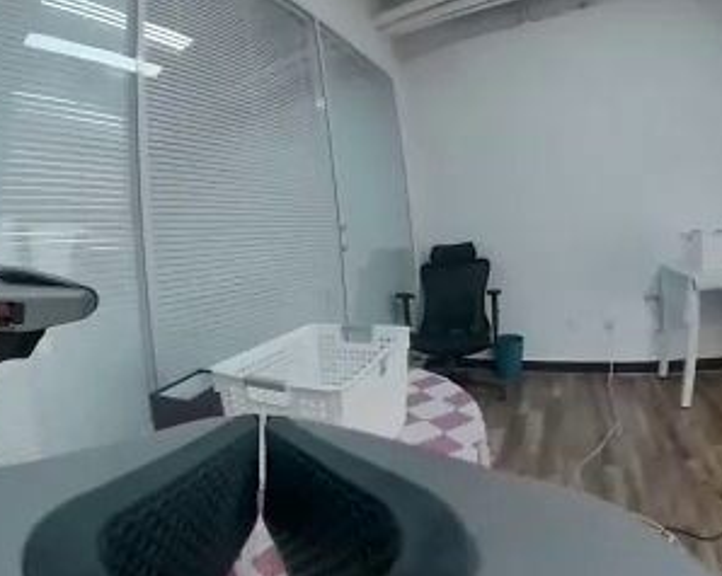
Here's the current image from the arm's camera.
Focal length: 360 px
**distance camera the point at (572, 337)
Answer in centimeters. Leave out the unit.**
265

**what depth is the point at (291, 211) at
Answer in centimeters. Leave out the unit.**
150

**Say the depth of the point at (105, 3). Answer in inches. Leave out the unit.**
27

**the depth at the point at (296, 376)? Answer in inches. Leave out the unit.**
32

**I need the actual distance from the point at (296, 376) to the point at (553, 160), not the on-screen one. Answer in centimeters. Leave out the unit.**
253

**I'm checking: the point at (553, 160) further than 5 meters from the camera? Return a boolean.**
false

